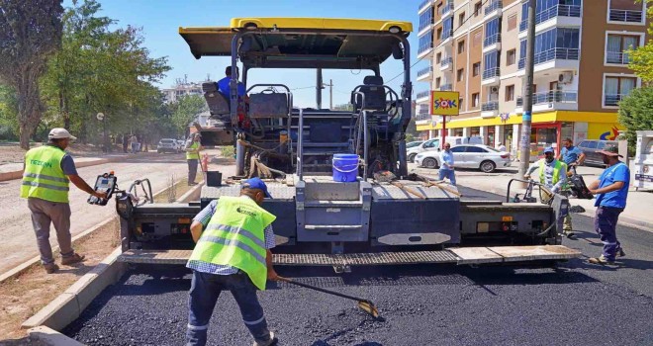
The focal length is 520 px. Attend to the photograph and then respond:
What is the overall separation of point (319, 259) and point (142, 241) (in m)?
1.92

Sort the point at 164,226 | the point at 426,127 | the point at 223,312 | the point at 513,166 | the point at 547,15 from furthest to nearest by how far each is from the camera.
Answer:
the point at 426,127
the point at 547,15
the point at 513,166
the point at 164,226
the point at 223,312

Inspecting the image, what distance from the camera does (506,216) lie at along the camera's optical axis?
561cm

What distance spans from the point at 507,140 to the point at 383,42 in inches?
1361

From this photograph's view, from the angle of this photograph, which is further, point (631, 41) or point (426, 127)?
point (426, 127)

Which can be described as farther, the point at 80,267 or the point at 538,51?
the point at 538,51

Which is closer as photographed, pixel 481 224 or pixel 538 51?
pixel 481 224

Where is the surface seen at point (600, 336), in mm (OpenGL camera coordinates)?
(2079, -1244, -3957)

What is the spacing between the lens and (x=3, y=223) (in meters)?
8.20

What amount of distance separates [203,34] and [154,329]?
339 centimetres

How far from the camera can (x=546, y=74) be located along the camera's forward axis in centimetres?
3509

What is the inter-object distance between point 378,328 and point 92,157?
978 inches

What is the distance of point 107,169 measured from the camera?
20328 millimetres

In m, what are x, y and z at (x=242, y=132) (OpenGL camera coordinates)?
(-0.99, 0.47, -6.16)

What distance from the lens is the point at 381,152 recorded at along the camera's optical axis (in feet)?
21.5

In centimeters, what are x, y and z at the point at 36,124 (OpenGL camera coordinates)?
(-1452, 245, -2603)

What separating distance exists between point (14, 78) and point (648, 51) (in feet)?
84.0

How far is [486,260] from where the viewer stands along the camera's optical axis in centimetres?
493

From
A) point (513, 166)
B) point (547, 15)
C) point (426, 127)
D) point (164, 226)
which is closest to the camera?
point (164, 226)

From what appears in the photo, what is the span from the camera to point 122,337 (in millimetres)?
3889

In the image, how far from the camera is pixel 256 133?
6387mm

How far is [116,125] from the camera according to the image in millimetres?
35656

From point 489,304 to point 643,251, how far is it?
380 centimetres
